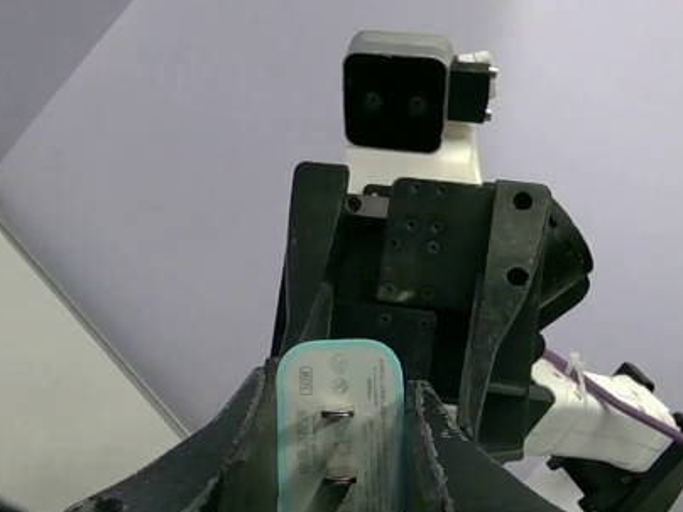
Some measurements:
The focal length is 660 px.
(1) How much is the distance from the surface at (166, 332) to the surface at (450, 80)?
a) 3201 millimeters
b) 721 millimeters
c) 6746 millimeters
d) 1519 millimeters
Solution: b
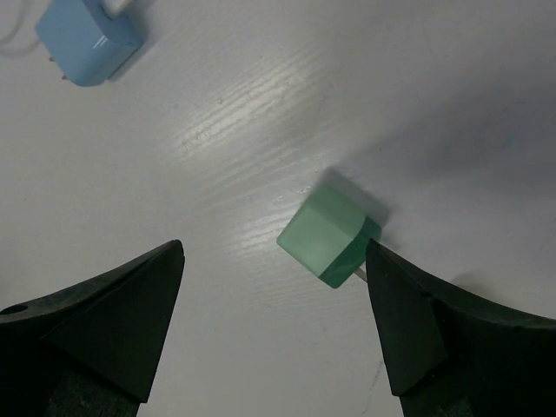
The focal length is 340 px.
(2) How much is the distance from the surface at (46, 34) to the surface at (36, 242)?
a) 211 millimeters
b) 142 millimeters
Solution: a
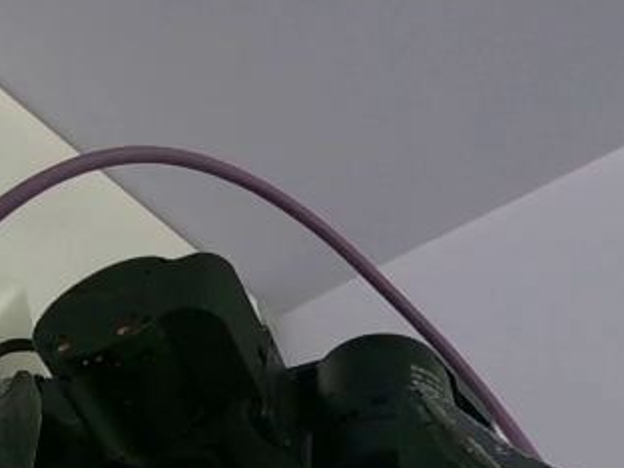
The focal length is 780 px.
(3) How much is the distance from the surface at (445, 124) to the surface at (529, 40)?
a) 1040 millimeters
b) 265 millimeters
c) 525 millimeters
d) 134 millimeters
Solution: d
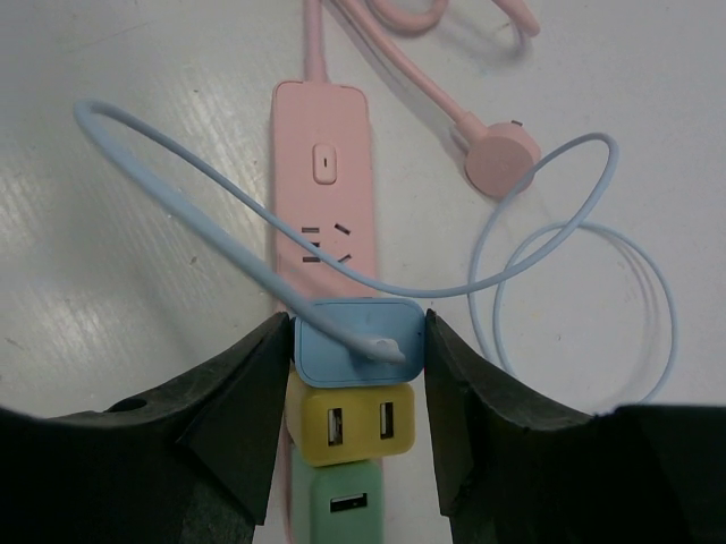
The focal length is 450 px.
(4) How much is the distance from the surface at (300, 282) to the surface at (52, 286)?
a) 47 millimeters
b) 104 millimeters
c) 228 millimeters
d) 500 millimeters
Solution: b
